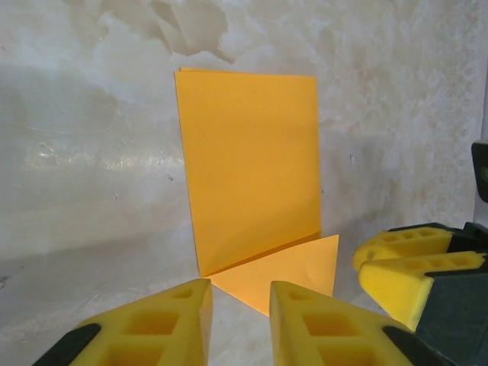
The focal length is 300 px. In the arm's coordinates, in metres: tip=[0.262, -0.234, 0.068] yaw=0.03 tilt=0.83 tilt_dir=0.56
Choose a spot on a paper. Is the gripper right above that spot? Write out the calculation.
Paper: pixel (252, 168)
Going straight down, the gripper lands at: (156, 254)
Gap right in the picture: about 0.057 m
Gap up in the picture: about 0.038 m
Picture right, in the arm's axes = (cos(yaw), sin(yaw)) = (cos(0.03), sin(0.03)) = (1.000, 0.030)
Picture up, in the arm's axes = (-sin(yaw), cos(yaw)) = (-0.030, 1.000)
Move = gap right * picture right + gap up * picture up = 0.057 * (1.000, 0.030) + 0.038 * (-0.030, 1.000) = (0.056, 0.040) m
Goal = tip + move = (0.262, -0.234) + (0.056, 0.040) = (0.318, -0.194) m
Length of the move = sqrt(0.056^2 + 0.040^2) = 0.069 m
Lined up (within 0.02 m)? 0.069 >= 0.02, so no
